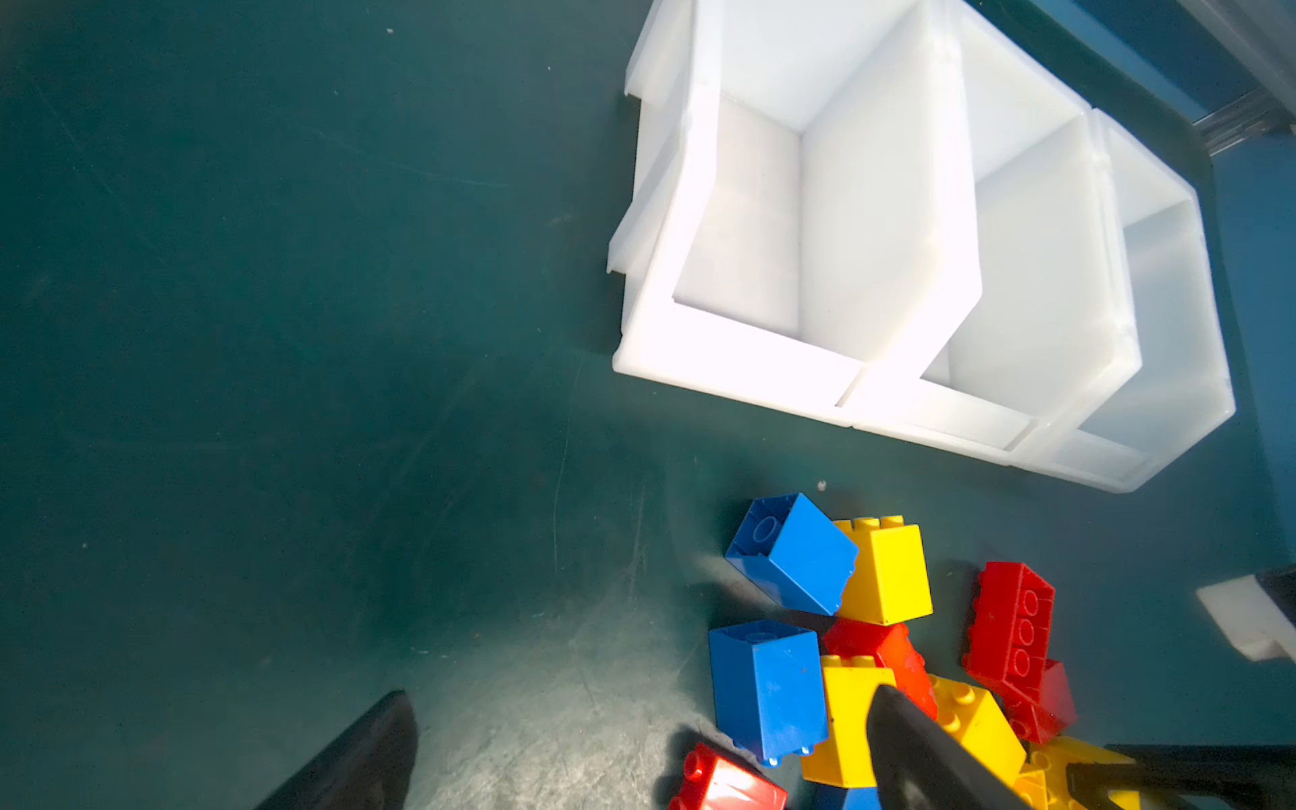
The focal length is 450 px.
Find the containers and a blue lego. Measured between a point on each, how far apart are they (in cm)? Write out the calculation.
Containers: pixel (737, 366), depth ≈ 18.0 cm
Blue lego: pixel (767, 690), depth ≈ 16.9 cm
Difference across the image ≈ 11.4 cm
Depth difference = 18.0 - 16.9 = 1.1 cm
Total distance = sqrt(difference across the image^2 + depth difference^2) = sqrt(11.4^2 + 1.1^2) = 11.5 cm
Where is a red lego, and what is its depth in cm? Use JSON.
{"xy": [727, 781], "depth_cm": 17.3}
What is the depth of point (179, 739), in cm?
12.8
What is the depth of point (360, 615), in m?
0.149
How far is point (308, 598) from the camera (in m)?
0.144
